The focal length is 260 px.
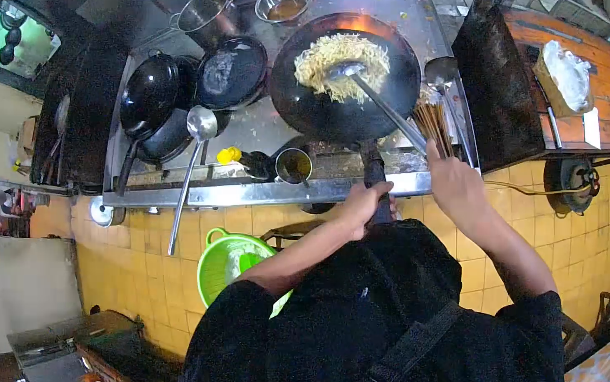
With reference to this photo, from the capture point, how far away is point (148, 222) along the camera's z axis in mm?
1603

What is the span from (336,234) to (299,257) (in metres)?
0.068

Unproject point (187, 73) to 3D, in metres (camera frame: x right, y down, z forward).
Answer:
(-0.430, -0.418, 0.787)

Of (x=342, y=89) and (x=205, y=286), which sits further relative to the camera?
(x=205, y=286)

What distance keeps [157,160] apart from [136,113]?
22.3cm

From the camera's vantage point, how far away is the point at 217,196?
4.663ft

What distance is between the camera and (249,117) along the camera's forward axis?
79.9cm

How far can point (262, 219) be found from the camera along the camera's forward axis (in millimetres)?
1448

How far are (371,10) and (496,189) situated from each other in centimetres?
114.0

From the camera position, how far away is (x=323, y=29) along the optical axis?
2.017ft

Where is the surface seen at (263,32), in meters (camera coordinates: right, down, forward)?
(-0.160, -0.589, 0.823)

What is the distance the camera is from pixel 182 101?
791 mm

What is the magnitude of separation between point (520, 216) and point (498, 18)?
108.8 centimetres

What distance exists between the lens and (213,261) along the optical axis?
86.0 cm

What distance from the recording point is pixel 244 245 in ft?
2.927

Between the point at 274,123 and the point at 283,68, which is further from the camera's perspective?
the point at 274,123

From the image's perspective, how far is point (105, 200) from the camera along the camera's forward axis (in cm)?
93.8

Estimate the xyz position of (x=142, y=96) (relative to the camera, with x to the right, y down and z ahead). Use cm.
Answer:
(-65.1, -36.3, 81.9)

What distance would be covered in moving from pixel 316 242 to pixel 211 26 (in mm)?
882

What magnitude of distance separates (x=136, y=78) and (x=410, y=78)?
41.02 inches
